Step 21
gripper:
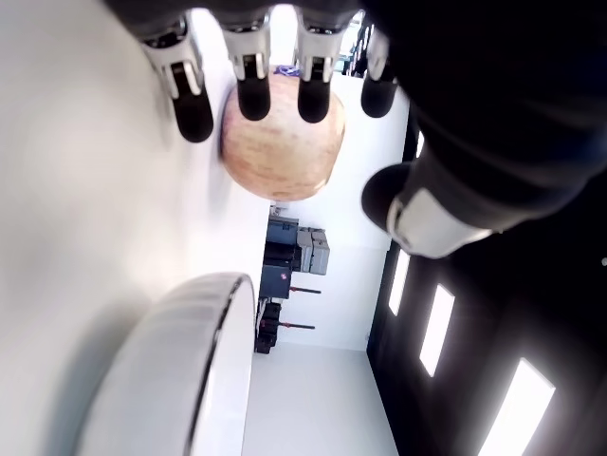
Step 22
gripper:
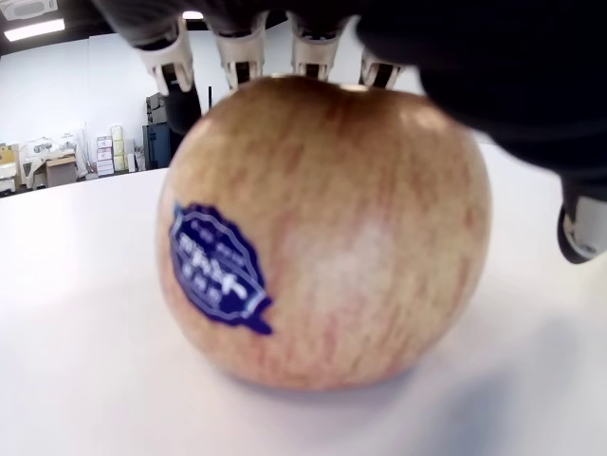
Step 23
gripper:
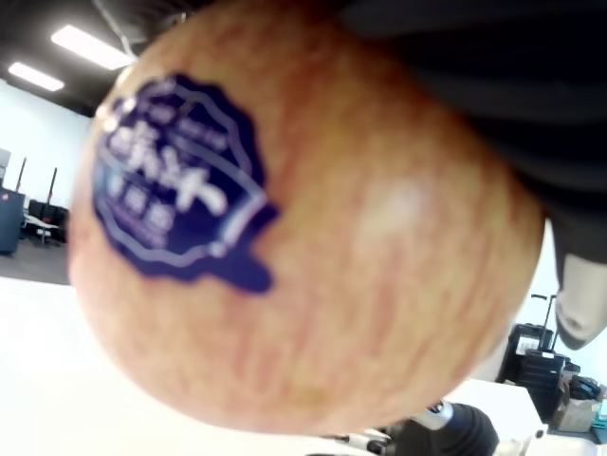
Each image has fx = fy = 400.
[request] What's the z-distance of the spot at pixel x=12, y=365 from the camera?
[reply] 26cm
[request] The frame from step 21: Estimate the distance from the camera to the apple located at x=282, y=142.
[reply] 20cm
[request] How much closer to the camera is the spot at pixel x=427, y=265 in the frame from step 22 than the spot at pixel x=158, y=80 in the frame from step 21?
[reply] 5cm
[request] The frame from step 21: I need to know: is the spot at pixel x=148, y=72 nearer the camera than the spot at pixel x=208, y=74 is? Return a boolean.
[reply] true
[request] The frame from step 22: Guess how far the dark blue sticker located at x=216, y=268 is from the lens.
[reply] 7cm
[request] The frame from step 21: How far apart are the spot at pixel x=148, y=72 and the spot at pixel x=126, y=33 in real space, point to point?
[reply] 2cm
